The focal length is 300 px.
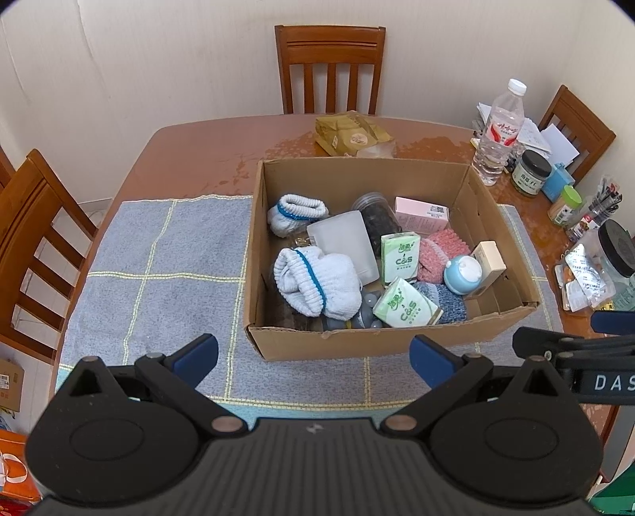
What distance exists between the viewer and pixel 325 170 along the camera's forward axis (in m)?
0.348

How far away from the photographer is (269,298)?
32.1cm

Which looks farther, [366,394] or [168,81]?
[168,81]

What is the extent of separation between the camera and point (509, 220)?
0.429 m

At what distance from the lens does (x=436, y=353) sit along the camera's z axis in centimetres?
10.8

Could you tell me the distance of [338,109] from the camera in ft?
3.353

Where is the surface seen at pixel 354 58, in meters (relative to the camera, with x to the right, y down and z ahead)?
(0.140, -0.722, 0.836)

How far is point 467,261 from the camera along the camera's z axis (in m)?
0.295

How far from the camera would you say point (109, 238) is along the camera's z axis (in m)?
0.396

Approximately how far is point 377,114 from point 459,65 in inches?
16.23

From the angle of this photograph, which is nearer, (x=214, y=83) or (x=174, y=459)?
(x=174, y=459)

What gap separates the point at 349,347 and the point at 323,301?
49 mm

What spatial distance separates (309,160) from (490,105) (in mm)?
1158

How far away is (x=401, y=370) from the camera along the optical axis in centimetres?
30.3

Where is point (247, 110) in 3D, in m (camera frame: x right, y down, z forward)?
(-0.266, -0.619, 1.038)

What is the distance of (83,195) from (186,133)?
1310 millimetres

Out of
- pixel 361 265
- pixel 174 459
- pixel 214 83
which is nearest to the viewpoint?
pixel 174 459

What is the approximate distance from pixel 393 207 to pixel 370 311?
17.6 centimetres

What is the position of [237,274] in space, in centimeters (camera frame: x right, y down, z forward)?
(-9.7, 0.9, 36.6)

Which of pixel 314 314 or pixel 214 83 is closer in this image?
pixel 314 314

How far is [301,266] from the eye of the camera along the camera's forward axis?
266 millimetres

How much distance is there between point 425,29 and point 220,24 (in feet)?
2.366

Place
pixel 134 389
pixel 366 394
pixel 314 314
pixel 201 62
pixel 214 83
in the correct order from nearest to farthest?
pixel 134 389 < pixel 314 314 < pixel 366 394 < pixel 201 62 < pixel 214 83
